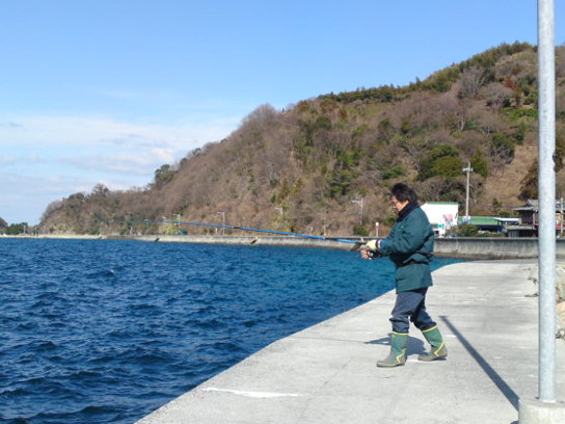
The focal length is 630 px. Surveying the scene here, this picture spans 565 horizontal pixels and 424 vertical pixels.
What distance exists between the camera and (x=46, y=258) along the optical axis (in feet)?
177

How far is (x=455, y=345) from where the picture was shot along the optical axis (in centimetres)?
763

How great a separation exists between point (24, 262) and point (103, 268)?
1232 centimetres

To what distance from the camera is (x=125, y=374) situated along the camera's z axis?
9797 millimetres

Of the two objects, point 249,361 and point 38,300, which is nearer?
point 249,361

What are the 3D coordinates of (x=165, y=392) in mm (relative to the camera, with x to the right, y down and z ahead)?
(-1631, 2517, 8716)

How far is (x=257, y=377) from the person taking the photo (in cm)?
598

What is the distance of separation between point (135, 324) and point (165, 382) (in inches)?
236

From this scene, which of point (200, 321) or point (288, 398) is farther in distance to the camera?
point (200, 321)

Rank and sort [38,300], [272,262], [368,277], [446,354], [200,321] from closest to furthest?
1. [446,354]
2. [200,321]
3. [38,300]
4. [368,277]
5. [272,262]

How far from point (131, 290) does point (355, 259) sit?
33.8 m

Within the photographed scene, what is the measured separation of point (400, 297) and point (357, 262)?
42.8 metres

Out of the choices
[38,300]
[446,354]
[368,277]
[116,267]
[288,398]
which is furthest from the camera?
[116,267]

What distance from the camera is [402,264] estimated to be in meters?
6.43

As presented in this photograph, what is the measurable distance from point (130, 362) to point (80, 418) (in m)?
3.00

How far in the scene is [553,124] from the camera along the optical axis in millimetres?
4335

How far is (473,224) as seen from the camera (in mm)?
70393

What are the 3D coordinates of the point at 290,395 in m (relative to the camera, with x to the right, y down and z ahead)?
(0.07, 1.57, 5.32)

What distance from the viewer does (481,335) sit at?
833 centimetres

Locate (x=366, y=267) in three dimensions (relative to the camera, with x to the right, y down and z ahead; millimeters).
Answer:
(5547, 3691, 41353)

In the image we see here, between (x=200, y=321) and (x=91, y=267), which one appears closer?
(x=200, y=321)

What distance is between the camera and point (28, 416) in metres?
7.80

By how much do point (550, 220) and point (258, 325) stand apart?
1079 cm
